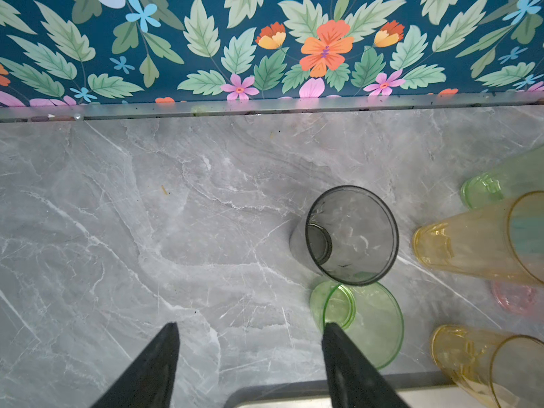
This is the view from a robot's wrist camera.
**What's the distance to the back wall at (258, 52) from the camera position? Roughly is fine.**
The depth is 0.32 meters.

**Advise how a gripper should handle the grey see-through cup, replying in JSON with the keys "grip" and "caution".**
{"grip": "close the fingers gently on opposite sides of the cup's wall", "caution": "use light force in case it is breakable, and avoid knocking the green cup right next to it"}

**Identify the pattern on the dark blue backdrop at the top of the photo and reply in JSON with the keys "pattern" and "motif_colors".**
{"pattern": "flowers and leaves", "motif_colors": ["green", "orange", "pink", "light blue"]}

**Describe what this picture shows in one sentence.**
A gripper's two dark fingers reach over a grey marbled surface holding several tinted see-through cups in grey, green, amber and pink, with a colourful floral backdrop along the top.

**Can you tell how far the spot at pixel (327, 107) is from the camera? Roughly is fine.**
Around 0.41 meters.

